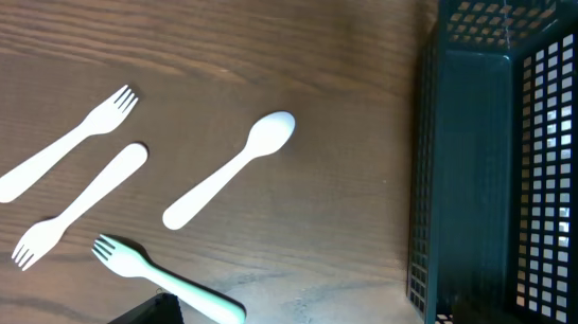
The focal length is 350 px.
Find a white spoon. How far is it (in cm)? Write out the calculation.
Position in the image: (270, 132)
Edges: (171, 228), (290, 114)
Apparent size = √((290 − 171)² + (228 − 114)²) = 165 px
True size ≈ 15.9 cm
Distance = focal length × true size / apparent size = 350 × 15.9 / 165 = 33.7 cm
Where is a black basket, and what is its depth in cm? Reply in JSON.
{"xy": [502, 204], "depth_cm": 34.9}
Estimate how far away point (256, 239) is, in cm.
33.5
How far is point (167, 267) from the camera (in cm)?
32.8
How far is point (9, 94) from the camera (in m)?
0.33
